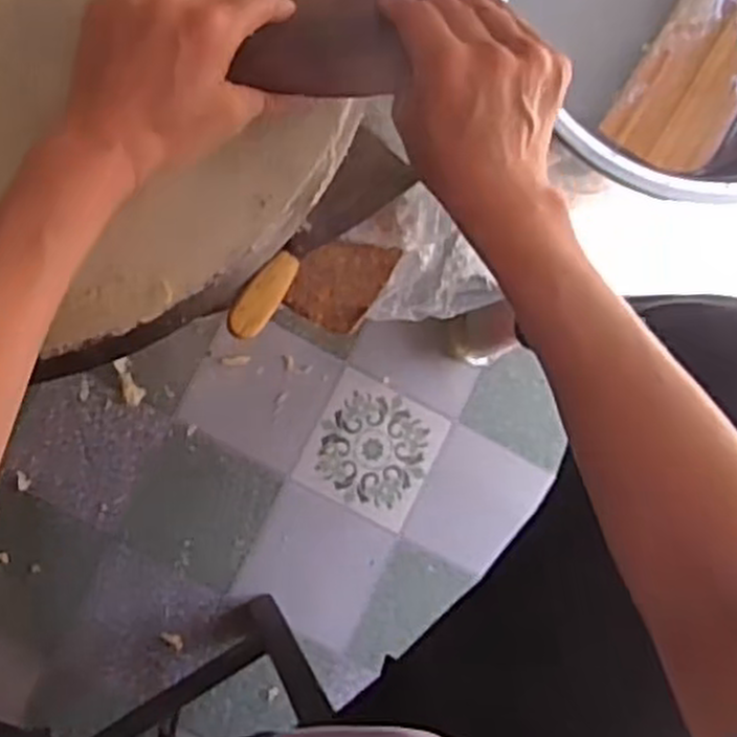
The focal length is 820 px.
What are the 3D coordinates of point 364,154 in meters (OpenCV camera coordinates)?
(-0.008, -0.171, 0.635)

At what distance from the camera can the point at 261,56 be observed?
1.411ft

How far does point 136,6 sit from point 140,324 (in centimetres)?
17.3

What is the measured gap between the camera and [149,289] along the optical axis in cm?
44.2

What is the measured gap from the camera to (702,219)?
1625 millimetres

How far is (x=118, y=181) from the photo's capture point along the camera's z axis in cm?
35.6

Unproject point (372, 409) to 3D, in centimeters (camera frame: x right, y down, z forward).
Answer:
(-0.6, 3.8, 94.6)

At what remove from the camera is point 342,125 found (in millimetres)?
480

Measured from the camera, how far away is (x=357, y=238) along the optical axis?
26.08 inches

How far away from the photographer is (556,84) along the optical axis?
1.353ft

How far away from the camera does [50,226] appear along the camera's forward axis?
32.5 centimetres

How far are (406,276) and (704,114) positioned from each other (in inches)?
10.29

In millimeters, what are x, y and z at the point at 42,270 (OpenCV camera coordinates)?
(-138, -42, 324)

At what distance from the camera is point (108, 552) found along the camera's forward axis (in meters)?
0.87
